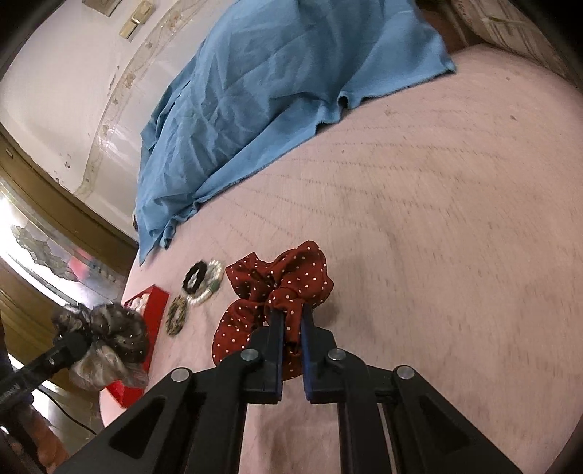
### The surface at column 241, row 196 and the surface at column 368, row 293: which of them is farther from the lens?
the surface at column 241, row 196

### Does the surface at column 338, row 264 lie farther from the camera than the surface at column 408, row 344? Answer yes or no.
yes

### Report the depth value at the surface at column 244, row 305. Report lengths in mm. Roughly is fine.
131 mm

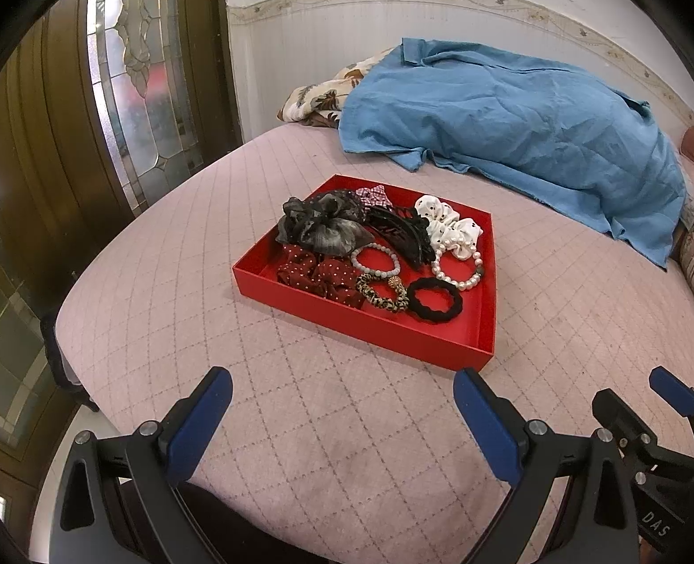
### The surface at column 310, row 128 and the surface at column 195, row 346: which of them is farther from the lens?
the surface at column 310, row 128

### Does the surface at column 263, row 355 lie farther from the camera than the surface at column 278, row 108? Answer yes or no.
no

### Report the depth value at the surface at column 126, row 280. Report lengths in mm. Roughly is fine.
283 mm

